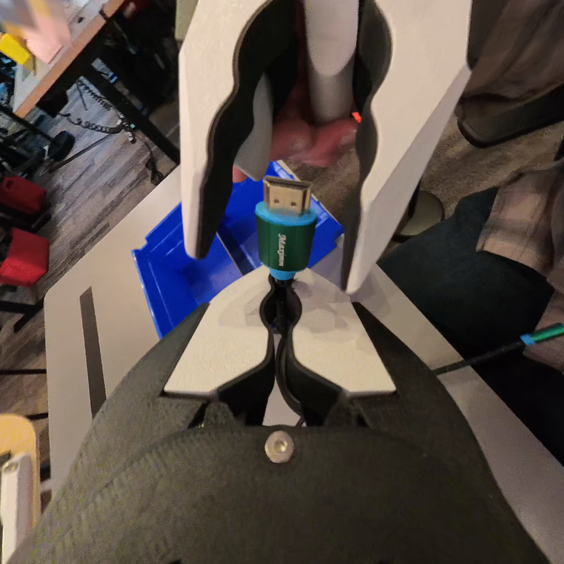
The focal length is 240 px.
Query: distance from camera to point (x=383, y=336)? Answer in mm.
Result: Looking through the camera, point (x=383, y=336) is about 79 mm away.
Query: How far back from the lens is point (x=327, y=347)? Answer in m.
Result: The distance between the lens and point (x=327, y=347) is 0.08 m.
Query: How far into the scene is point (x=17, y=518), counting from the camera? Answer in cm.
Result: Seen from the camera, point (x=17, y=518) lies at a depth of 25 cm.
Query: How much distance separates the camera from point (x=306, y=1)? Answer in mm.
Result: The estimated depth of point (x=306, y=1) from the camera is 92 mm.
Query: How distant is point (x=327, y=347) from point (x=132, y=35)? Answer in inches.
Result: Straight-line distance, point (x=132, y=35) to point (x=327, y=347): 100 in.
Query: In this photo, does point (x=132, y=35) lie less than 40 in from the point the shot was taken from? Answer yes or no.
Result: No.
